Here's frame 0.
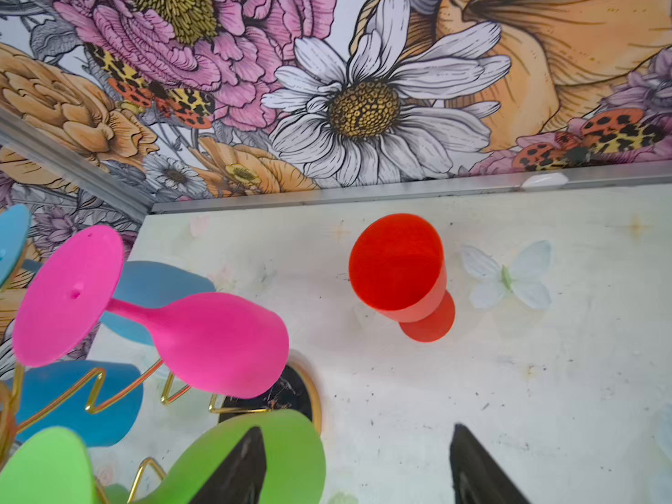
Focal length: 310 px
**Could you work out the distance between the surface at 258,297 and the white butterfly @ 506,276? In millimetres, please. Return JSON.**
{"estimate_mm": 376}

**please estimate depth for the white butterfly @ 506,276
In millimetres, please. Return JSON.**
{"estimate_mm": 366}

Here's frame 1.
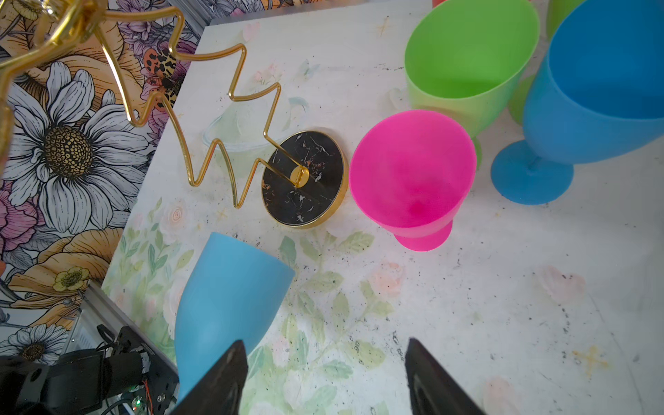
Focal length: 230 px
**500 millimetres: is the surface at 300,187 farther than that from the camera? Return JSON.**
{"estimate": false}

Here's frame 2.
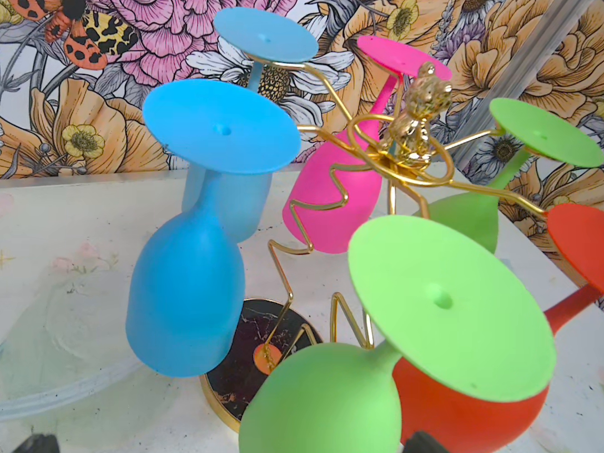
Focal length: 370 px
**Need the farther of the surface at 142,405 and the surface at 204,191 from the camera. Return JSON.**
{"estimate": "surface at 142,405"}

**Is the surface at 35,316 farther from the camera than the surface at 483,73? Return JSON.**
{"estimate": false}

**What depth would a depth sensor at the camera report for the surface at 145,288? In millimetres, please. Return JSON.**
{"estimate_mm": 218}

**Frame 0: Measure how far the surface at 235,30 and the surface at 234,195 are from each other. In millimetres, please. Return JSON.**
{"estimate_mm": 369}

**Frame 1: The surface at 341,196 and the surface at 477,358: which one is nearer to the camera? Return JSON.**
{"estimate": "surface at 477,358"}

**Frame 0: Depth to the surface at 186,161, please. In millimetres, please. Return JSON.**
{"estimate_mm": 609}

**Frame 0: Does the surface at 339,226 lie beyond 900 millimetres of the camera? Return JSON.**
{"estimate": false}

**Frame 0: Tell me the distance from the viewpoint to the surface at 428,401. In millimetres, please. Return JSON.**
{"estimate_mm": 350}

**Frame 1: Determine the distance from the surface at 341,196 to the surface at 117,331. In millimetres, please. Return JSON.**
{"estimate_mm": 575}

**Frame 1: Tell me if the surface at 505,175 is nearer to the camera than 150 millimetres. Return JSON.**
{"estimate": false}

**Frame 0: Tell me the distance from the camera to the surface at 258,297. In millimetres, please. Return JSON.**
{"estimate_mm": 522}

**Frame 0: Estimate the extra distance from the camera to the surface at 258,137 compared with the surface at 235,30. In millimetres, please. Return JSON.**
{"estimate_mm": 147}

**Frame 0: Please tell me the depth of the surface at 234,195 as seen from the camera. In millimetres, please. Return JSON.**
{"estimate_mm": 685}

